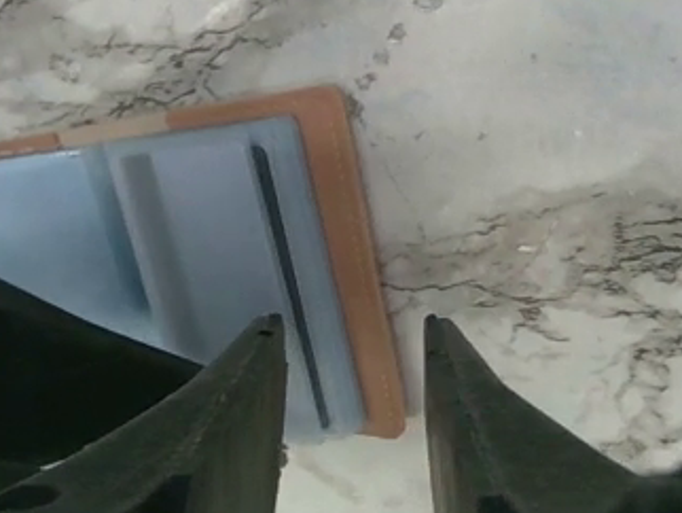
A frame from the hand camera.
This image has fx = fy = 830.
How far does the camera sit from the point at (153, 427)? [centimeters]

9.6 centimeters, roughly.

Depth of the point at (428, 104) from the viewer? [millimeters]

The camera is 213 millimeters from the point at (428, 104).

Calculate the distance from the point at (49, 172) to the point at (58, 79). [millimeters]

Best guess: 30 millimeters.

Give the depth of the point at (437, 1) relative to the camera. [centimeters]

Depth: 20.3 centimeters.

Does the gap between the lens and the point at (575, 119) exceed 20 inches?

Nope

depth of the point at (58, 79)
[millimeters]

Around 264 millimeters.

